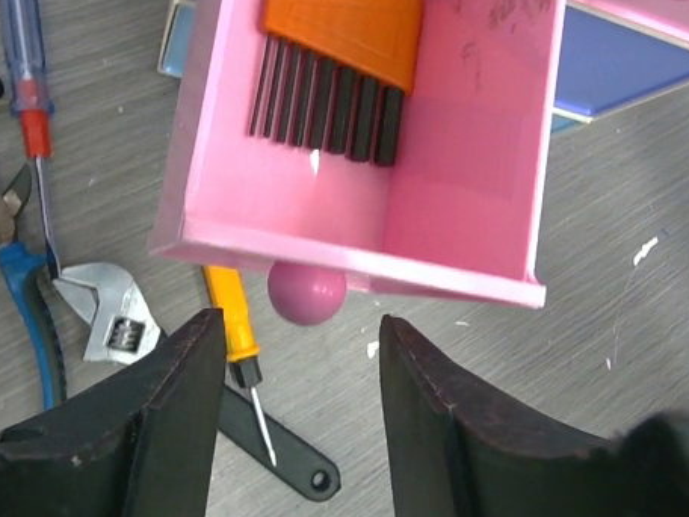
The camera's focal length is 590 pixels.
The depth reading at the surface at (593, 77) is 286mm.
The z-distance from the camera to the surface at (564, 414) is 409mm.
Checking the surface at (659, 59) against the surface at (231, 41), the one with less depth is the surface at (231, 41).
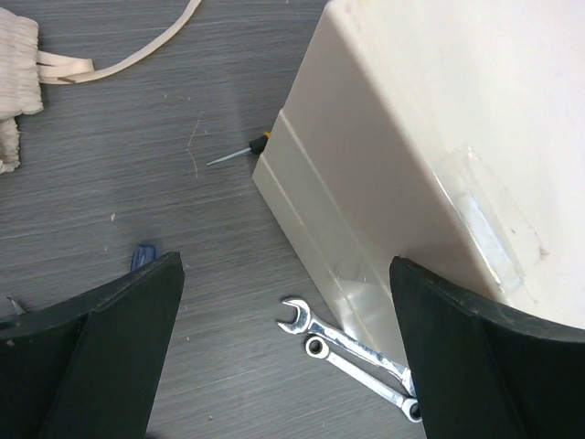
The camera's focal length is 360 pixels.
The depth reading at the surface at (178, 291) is 144mm.
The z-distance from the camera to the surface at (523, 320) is 82mm.
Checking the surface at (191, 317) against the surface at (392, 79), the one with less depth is the surface at (392, 79).
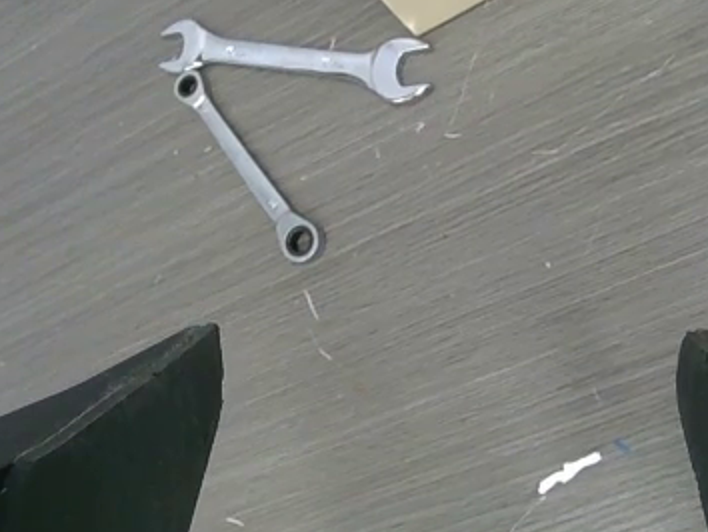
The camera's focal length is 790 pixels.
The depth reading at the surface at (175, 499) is 132mm.
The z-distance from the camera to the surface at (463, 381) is 363mm.
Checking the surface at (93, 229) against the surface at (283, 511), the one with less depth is the surface at (283, 511).
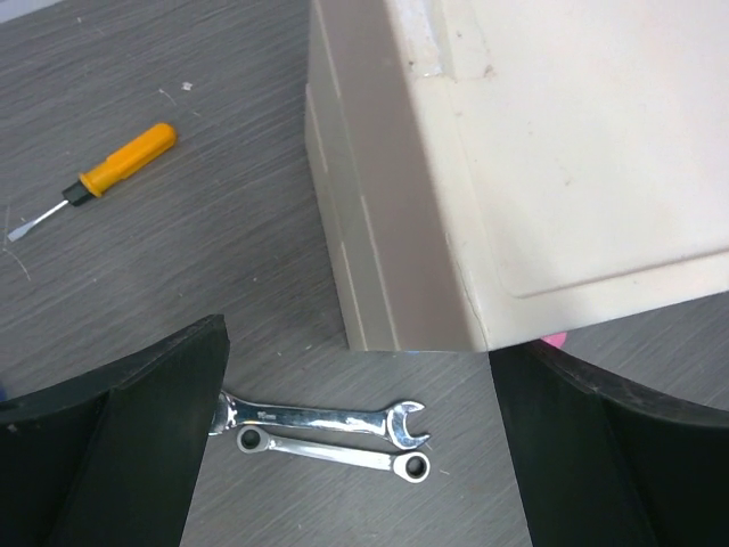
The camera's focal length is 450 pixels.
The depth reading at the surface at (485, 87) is 109mm.
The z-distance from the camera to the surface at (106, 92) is 337mm.
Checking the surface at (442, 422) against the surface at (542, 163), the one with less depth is the surface at (542, 163).
